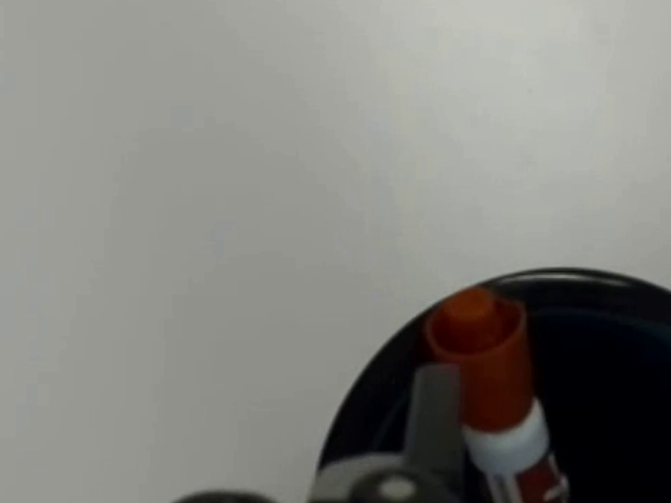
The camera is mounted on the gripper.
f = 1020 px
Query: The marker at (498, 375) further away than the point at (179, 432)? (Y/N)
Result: N.
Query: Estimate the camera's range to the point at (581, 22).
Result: Around 316 mm.
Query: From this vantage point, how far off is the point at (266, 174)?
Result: Around 307 mm.
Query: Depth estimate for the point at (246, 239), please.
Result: Around 303 mm.
